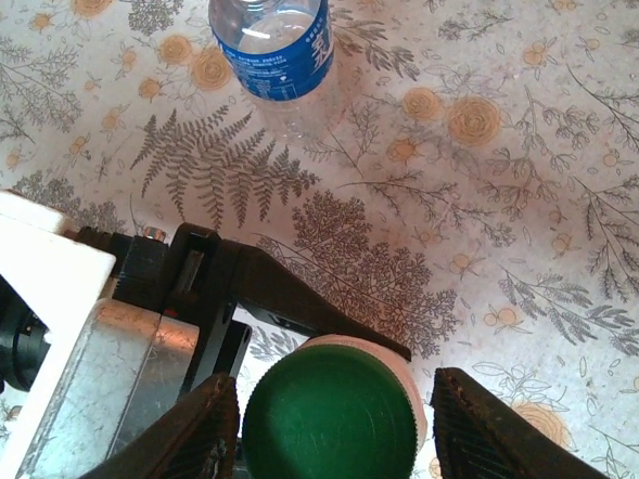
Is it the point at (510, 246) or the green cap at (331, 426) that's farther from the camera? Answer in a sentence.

Out of the point at (510, 246) and the green cap at (331, 426), the one further from the camera is the point at (510, 246).

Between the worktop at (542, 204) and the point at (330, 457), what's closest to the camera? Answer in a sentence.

Of the worktop at (542, 204) and the point at (330, 457), nearest the camera position is the point at (330, 457).

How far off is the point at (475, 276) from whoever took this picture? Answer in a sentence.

The point at (475, 276) has a depth from the camera of 28.7 centimetres.

